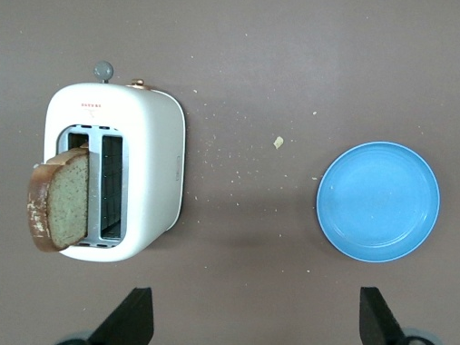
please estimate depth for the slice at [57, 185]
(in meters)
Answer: approx. 0.369 m
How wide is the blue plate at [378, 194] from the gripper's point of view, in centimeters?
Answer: approx. 19.9 cm
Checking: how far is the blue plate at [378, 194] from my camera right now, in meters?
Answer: approx. 0.582 m
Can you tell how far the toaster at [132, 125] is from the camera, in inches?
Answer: approx. 16.4 in
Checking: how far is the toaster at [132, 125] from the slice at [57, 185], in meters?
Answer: approx. 0.103 m
